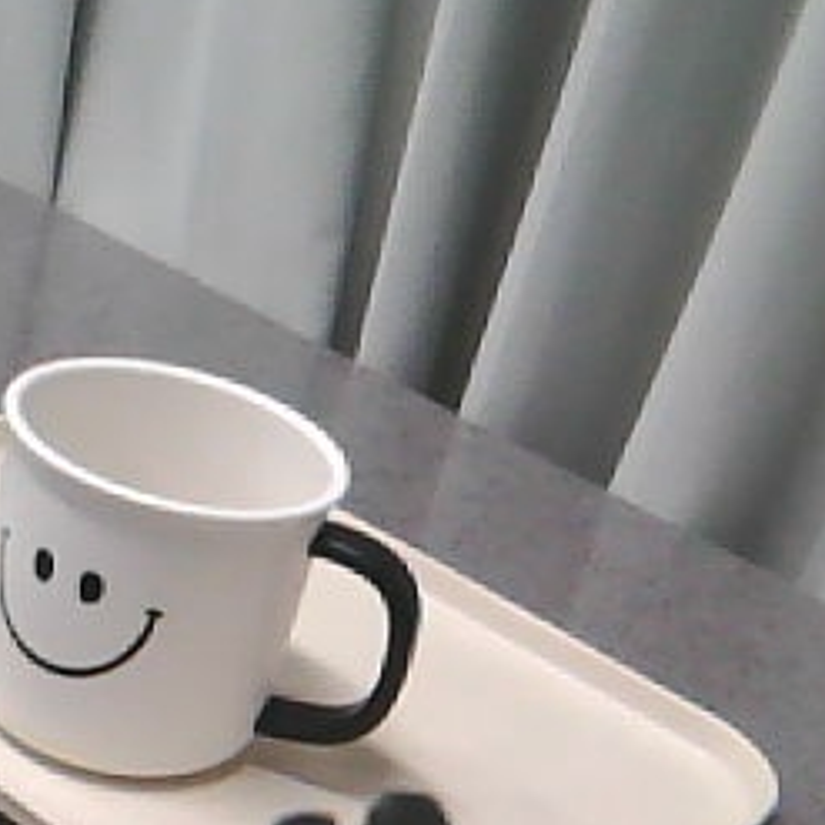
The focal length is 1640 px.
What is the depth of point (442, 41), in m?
0.740
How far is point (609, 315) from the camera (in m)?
0.761
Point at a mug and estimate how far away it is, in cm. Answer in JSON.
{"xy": [135, 616], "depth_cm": 41.5}
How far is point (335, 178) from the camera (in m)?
0.792
